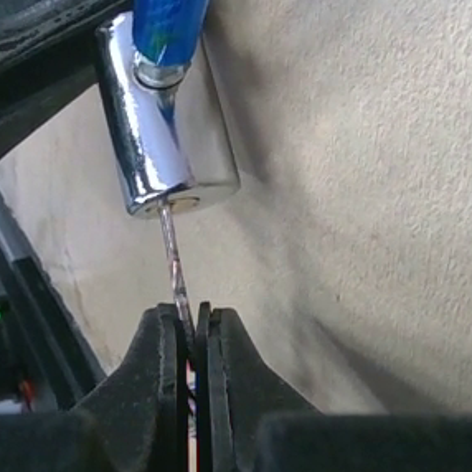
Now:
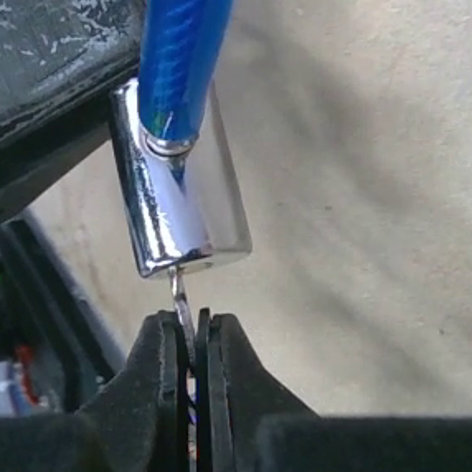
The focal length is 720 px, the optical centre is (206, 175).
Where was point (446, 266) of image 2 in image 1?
[334, 229]
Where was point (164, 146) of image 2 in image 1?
moved
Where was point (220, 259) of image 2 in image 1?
moved
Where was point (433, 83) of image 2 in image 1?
[302, 39]
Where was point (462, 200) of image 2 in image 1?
[338, 155]
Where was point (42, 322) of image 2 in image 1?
[38, 363]
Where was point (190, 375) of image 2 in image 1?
on the gripper
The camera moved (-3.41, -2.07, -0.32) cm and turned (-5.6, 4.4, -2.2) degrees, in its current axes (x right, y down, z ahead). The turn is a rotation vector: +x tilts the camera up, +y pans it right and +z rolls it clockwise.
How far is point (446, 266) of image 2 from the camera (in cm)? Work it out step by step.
Match in image 1: (334, 229)
Lens distortion: small
Corrected for the turn = (334, 229) rotated by (5.6, -4.4, 2.2) degrees = (277, 162)
Parallax in x = 277 - 446 = -169 px
Pixels from centre = 277 - 206 = 71 px
Depth = (focal length * move right - pixels from centre * move ahead) / parallax = (720 * (-3.41) - 71 * (-0.32)) / (-169) = (-2455.2 - (-22.72)) / (-169) = -2432.48 / (-169) = 14.4 cm
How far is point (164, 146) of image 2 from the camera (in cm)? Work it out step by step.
Match in image 1: it moved, so can't triangulate
Depth by eye ≈ 13.7 cm
